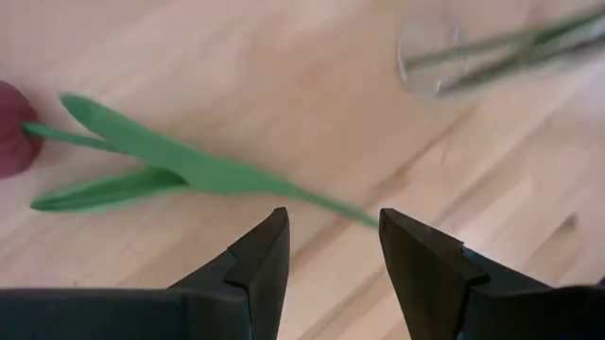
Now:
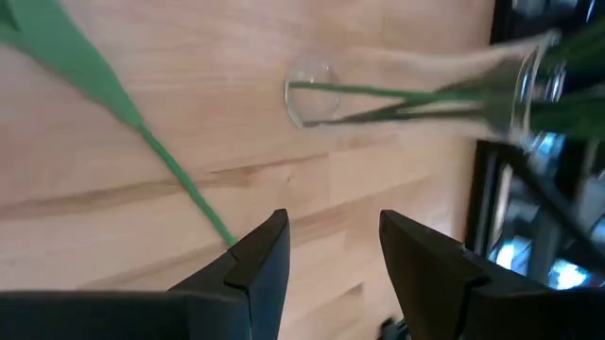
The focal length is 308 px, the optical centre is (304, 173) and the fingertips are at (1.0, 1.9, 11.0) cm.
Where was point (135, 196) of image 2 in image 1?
[320, 244]
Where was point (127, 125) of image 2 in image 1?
[289, 196]
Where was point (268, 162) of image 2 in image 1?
[416, 153]
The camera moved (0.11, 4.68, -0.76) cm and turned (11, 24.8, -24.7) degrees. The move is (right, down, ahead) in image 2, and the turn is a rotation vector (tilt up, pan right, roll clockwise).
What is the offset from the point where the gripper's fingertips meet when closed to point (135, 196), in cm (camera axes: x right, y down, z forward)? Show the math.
Match in image 1: (320, 244)
Lens distortion: small
Corrected for the turn = (320, 244) rotated by (-11, -24.8, 24.7) degrees = (128, 288)
Parallax in y = 288 − 196 = 92 px
Pixels from centre = 288 − 173 = 115 px
Depth = (focal length × move down − pixels from centre × move ahead) / parallax = (308 × 4.68 − 115 × (-0.76)) / 92 = (1441.44 − (-87.4)) / 92 = 1528.84 / 92 = 16.6 cm
Right of the camera = (x − centre x) × depth / focal length = (135 − 304) × 16.6 / 308 = -9.1 cm
Down from the camera = (y − centre y) × depth / focal length = (196 − 173) × 16.6 / 308 = 1.2 cm
Offset = (right, down, depth) − fingertips = (-9.1, 1.2, 16.6) − (1.0, 1.9, 11.0) = (-10.1, -0.7, 5.6) cm
Between the fingers? no
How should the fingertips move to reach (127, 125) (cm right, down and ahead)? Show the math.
Match in image 1: (289, 196)
Lens distortion: small
Corrected for the turn = (289, 196) rotated by (-11, -24.8, 24.7) degrees = (120, 221)
Parallax in y = 221 − 125 = 96 px
Pixels from centre = 221 − 173 = 48 px
Depth = (focal length × move down − pixels from centre × move ahead) / parallax = (308 × 4.68 − 48 × (-0.76)) / 96 = (1441.44 − (-36.48)) / 96 = 1477.92 / 96 = 15.4 cm
Right of the camera = (x − centre x) × depth / focal length = (127 − 304) × 15.4 / 308 = -8.9 cm
Down from the camera = (y − centre y) × depth / focal length = (125 − 173) × 15.4 / 308 = -2.4 cm
Offset = (right, down, depth) − fingertips = (-8.9, -2.4, 15.4) − (1.0, 1.9, 11.0) = (-9.9, -4.3, 4.4) cm
Between the fingers? no
